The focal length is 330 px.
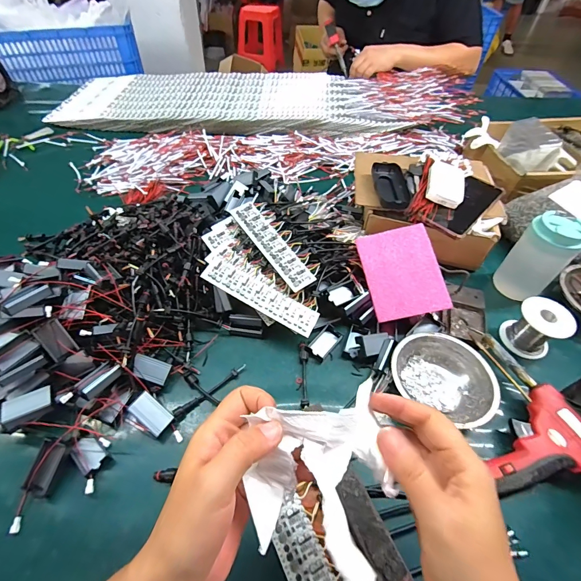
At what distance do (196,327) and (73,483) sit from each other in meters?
0.228

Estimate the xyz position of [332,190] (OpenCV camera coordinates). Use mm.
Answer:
(94, -228, 744)

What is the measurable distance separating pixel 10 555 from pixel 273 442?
0.336 metres

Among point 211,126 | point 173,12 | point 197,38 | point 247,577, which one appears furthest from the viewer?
point 197,38

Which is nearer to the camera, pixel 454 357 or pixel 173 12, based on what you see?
pixel 454 357

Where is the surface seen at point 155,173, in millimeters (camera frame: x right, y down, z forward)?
(-308, -266, 733)

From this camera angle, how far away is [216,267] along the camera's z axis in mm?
484

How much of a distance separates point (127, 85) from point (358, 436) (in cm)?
116.8

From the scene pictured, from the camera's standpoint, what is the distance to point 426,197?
0.548 meters

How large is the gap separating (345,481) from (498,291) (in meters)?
0.421

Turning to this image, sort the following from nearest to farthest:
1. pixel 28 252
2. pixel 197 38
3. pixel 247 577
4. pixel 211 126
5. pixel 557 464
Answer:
pixel 247 577, pixel 557 464, pixel 28 252, pixel 211 126, pixel 197 38

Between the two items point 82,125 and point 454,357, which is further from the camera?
point 82,125

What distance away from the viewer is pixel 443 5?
0.920m

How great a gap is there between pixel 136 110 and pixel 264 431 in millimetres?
958

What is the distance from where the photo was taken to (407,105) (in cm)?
87.0

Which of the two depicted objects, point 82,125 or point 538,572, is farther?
point 82,125

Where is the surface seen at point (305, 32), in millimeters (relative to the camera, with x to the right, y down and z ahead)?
(88, -1585, 1961)

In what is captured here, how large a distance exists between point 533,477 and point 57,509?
0.521 metres

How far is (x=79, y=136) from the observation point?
837mm

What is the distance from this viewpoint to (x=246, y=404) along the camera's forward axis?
0.254 meters

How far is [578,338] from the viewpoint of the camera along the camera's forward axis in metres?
0.582

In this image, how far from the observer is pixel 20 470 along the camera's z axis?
0.382 m

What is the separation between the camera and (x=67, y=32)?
3.826ft
